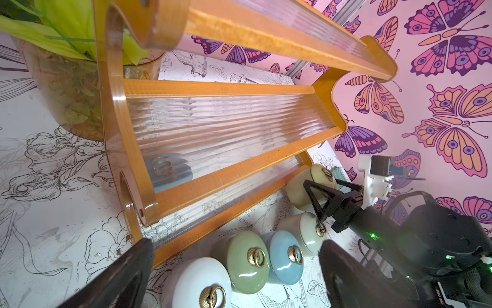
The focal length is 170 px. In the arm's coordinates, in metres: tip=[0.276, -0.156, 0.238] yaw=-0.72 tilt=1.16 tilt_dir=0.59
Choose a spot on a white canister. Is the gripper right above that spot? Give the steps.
White canister: pixel (197, 285)
Spot straight below the gripper: (161, 269)
Offset right in the image ≈ 0.031 m
Offset up in the image ≈ -0.017 m
Image right, in the arm's axes = (cos(yaw), sin(yaw)) = (cos(-0.72), sin(-0.72)) = (0.752, -0.659)
Image up, in the arm's axes = (-sin(yaw), cos(yaw)) = (0.659, 0.752)
Move = offset right × image right + offset up × image up = 0.031 × (0.752, -0.659) + (-0.017) × (0.659, 0.752) = (0.012, -0.033) m
Target = tip + move = (0.276, -0.156) + (0.012, -0.033) = (0.288, -0.189) m
Distance to move = √(0.012² + (-0.033)²) = 0.035 m
Lined up (within 0.02 m)? 0.035 ≥ 0.02, so no
